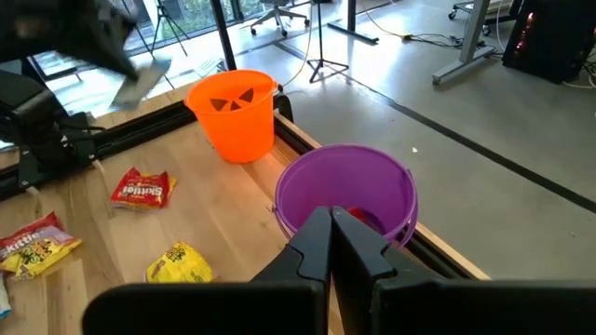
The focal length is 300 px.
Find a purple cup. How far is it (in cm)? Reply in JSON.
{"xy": [345, 190], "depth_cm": 38.8}
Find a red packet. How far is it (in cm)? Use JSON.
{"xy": [142, 190], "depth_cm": 48.0}
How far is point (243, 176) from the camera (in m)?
0.517
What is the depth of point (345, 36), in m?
3.218
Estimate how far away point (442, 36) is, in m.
2.989
